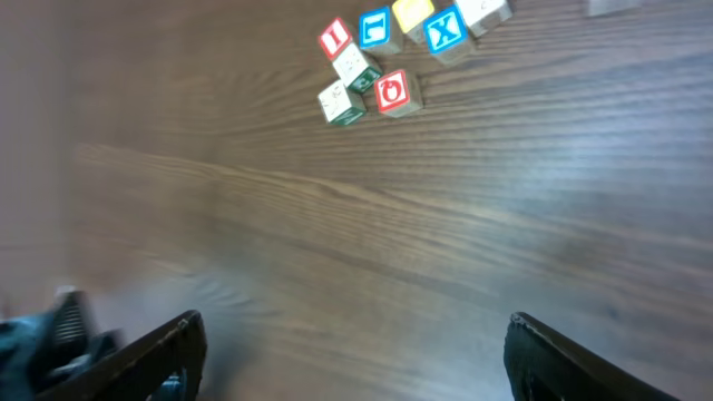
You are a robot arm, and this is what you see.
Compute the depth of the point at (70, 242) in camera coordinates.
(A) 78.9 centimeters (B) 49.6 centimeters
(A)
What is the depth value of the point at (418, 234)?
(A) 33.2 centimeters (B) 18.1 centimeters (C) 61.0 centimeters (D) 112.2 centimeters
(A)
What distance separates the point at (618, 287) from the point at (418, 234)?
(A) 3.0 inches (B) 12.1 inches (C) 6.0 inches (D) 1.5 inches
(C)
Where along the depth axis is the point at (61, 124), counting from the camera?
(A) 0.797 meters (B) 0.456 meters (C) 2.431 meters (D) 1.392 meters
(A)
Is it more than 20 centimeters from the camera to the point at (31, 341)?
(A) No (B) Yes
(B)
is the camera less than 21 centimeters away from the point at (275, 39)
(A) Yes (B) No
(B)
